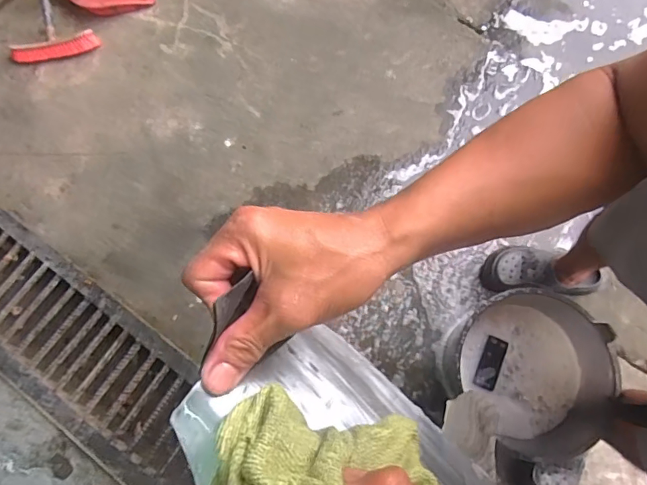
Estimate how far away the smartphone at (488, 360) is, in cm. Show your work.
Edge pixels: (499, 338), (482, 389)
Real size across the view ~ 11.6 cm
Size in pixels = sqrt((499 - 482)**2 + (389 - 338)**2) = 54 px
Focal length ~ 460 px
Distance from the camera = focal length * real size / size in pixels = 460 * 11.6 / 54 = 98.8 cm
